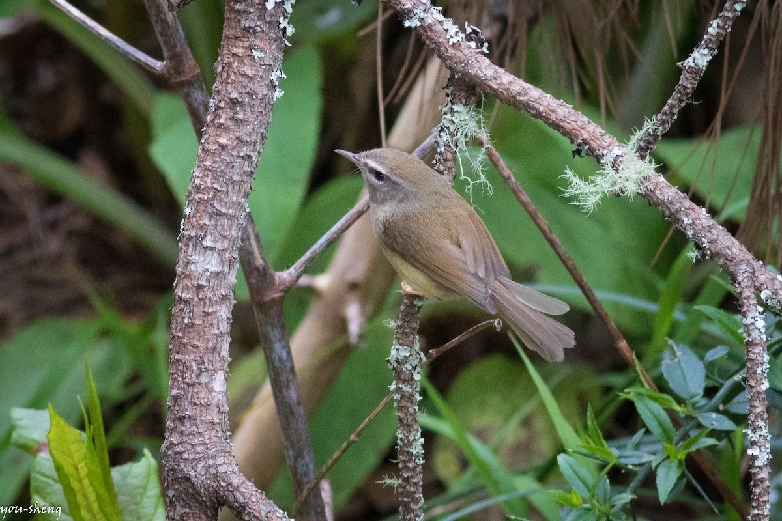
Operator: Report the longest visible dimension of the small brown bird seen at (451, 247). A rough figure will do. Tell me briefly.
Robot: Looks like 14 cm.
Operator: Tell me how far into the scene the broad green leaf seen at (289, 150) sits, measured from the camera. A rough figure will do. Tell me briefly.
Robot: Looks like 65 cm.
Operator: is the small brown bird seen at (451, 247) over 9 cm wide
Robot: Nope
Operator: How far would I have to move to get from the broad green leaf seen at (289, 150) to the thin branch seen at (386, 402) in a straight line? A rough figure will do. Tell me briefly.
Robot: Looks like 30 cm.
